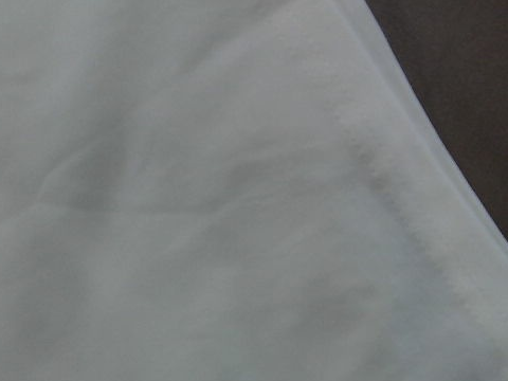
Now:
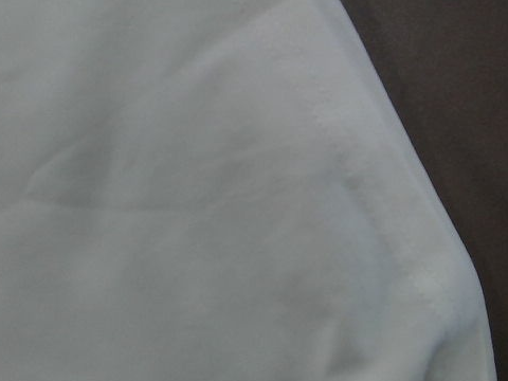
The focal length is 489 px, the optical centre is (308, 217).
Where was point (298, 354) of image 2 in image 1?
[320, 362]
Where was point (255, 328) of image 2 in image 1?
[275, 335]
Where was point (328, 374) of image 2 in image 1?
out of view
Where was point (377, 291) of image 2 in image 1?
[401, 298]
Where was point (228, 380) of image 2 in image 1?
out of view
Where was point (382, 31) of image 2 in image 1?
[406, 29]
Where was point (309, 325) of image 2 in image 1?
[331, 332]
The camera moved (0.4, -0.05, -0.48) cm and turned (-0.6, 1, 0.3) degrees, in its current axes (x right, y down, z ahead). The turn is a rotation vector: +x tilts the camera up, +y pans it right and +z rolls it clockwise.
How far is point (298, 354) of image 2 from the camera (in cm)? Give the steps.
Same point in image 1: (320, 362)
Lens distortion: small
Without the rotation = (320, 362) rotated by (0.6, -1, -0.3) degrees = (312, 356)
Shift in x = 312 - 298 = 14 px
Pixels from centre = 312 - 308 = 4 px
Depth = (focal length * move right - pixels from centre * move ahead) / shift = (489 * 0.4 - 4 * (-0.48)) / 14 = (195.6 - (-1.92)) / 14 = 197.52 / 14 = 14.1 cm
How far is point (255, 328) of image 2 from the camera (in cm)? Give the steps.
Same point in image 1: (275, 335)
Lens distortion: small
Without the rotation = (275, 335) rotated by (0.6, -1, -0.3) degrees = (267, 330)
Shift in x = 267 - 255 = 12 px
Pixels from centre = 267 - 308 = -41 px
Depth = (focal length * move right - pixels from centre * move ahead) / shift = (489 * 0.4 - (-41) * (-0.48)) / 12 = (195.6 - 19.68) / 12 = 175.92 / 12 = 14.7 cm
